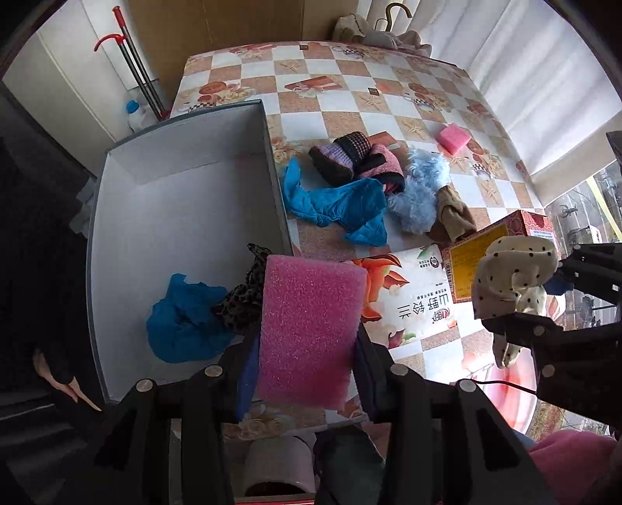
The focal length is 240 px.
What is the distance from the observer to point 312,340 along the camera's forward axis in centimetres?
9.8

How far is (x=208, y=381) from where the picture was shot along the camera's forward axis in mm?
70

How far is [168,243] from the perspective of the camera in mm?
267

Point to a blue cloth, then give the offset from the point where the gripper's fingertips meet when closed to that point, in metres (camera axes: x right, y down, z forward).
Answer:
[182, 318], offset (-0.123, 0.019, 0.083)

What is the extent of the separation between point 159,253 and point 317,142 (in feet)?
0.870

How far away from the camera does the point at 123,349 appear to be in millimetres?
190

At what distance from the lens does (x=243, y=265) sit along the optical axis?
0.882 ft

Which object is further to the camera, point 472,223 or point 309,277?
point 472,223

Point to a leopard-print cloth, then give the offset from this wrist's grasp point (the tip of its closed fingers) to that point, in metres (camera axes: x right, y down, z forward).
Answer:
(243,295), offset (-0.060, -0.005, 0.098)

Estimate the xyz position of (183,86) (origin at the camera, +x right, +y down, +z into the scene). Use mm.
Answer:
(-244, -357, 331)

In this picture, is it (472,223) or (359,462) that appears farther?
(359,462)

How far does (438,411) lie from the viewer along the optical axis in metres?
0.062

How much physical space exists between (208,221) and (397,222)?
9.62 inches

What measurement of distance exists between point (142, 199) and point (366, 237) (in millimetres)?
309

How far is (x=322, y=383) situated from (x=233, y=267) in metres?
0.198

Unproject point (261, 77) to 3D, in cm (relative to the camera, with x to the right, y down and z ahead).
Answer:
(-8.3, -35.4, 34.4)

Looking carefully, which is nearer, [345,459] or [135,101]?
[345,459]

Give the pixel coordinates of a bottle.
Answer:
(136, 115)

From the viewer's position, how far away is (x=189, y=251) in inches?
10.50

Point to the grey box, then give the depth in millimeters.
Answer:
[186,202], 280 millimeters

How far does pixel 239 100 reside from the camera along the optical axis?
32.8 cm

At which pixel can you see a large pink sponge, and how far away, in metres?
(308, 330), 0.099 metres
